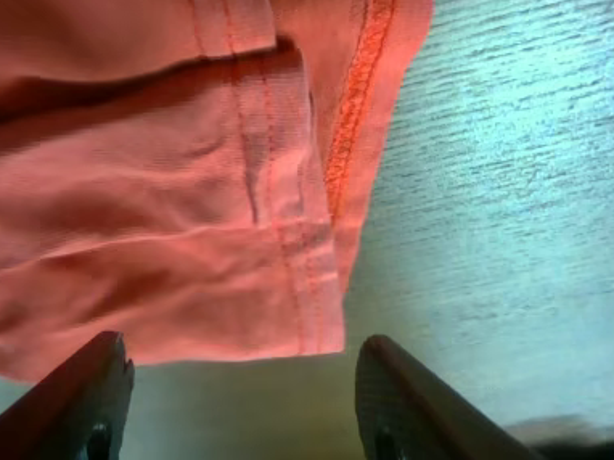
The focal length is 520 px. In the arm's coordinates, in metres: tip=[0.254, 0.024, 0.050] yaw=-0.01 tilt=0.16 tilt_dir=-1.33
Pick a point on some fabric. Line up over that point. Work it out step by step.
Fabric: at (69, 71)
Where the gripper would land: (234, 189)
Error right in the picture ≈ -0.037 m
Error up in the picture ≈ 0.034 m
Picture right, in the arm's axes = (cos(yaw), sin(yaw)) = (cos(-0.01), sin(-0.01)) = (1.000, -0.010)
Picture up, in the arm's axes = (-sin(yaw), cos(yaw)) = (0.010, 1.000)
Move = error right · picture right + error up · picture up = -0.037 · (1.000, -0.010) + 0.034 · (0.010, 1.000) = (-0.037, 0.034) m
Goal = tip + move = (0.254, 0.024) + (-0.037, 0.034) = (0.217, 0.058) m
Length of the move = √((-0.037)² + 0.034²) = 0.050 m
Lined up before the move (within 0.02 m)? 0.050 ≥ 0.02, so no
